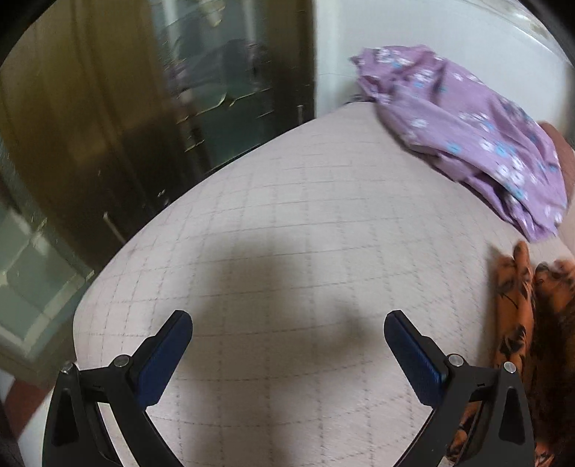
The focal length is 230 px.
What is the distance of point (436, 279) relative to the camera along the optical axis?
181 mm

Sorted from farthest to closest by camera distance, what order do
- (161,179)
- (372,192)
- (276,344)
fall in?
(161,179)
(372,192)
(276,344)

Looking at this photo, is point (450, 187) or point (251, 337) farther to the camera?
point (450, 187)

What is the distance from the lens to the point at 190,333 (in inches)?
3.93

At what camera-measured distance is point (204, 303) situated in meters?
0.17

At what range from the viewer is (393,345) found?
0.299 ft

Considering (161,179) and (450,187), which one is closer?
(450,187)

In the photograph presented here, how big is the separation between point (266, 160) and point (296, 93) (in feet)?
2.03

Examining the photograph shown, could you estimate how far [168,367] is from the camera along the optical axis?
0.239 ft

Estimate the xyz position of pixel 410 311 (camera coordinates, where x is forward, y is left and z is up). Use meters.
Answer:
(0.162, -0.104, -0.064)

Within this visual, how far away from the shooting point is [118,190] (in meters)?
0.44

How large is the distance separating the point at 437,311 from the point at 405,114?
0.33 meters

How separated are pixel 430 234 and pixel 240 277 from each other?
0.21 meters

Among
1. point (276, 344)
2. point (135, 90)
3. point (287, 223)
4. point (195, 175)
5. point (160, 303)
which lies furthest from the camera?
point (195, 175)

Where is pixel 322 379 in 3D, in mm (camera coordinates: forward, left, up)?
(131, -24, -100)

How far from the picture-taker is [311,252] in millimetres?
203

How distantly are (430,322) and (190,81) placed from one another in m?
0.67

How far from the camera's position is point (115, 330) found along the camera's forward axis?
0.15m

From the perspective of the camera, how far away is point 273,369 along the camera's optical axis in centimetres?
13.7

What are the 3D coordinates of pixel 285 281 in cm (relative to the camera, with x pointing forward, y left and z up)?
(18.5, 0.1, -4.0)

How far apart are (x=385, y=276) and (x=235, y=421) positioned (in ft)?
0.55

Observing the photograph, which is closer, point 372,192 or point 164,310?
point 164,310

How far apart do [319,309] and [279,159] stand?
0.744ft
